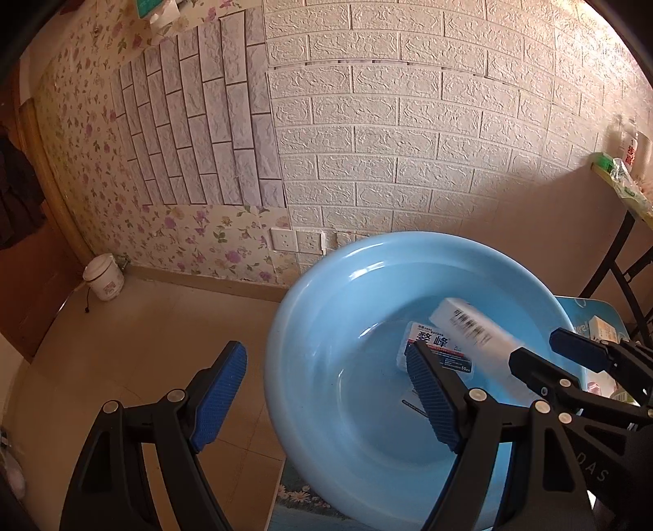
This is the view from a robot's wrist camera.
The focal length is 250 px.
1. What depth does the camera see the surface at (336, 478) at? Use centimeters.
Somewhere near 9.5 centimeters.
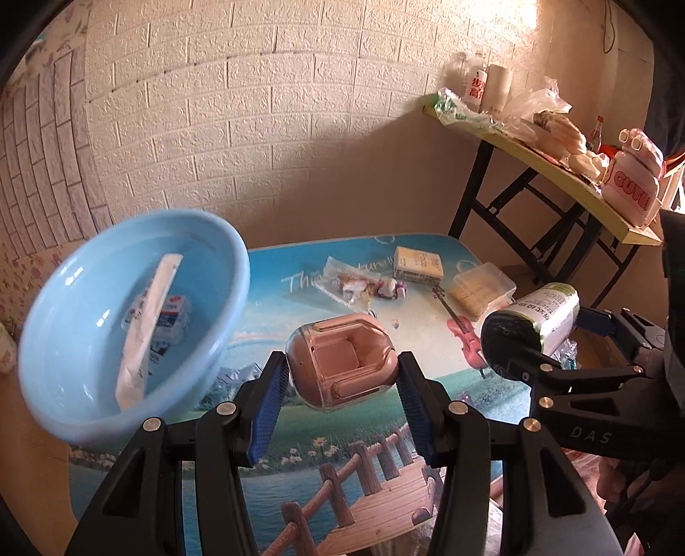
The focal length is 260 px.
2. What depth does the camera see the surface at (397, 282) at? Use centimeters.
Somewhere near 30.7 centimeters.
